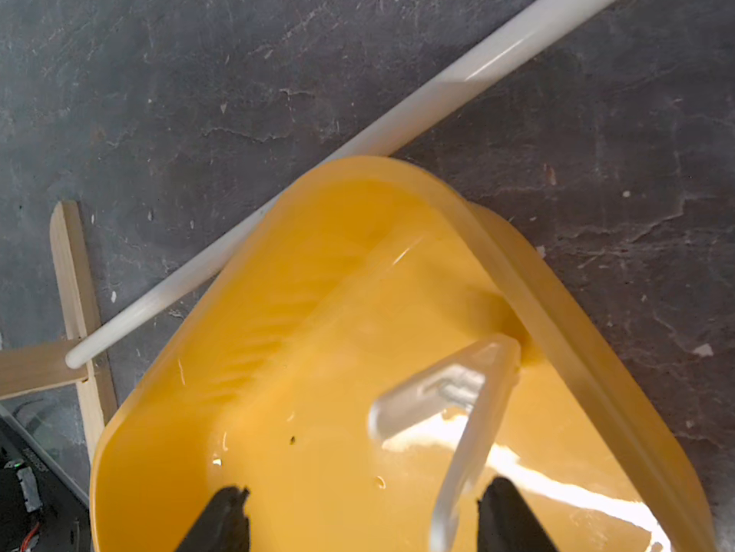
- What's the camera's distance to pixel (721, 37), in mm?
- Approx. 142mm.
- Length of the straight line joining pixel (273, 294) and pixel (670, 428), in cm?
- Approx. 13.7cm.
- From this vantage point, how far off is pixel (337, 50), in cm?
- Approx. 22.5cm.
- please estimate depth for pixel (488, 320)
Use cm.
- Approx. 18.7cm.
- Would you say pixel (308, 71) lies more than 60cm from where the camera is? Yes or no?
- No.
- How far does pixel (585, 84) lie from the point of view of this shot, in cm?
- Approx. 16.5cm.
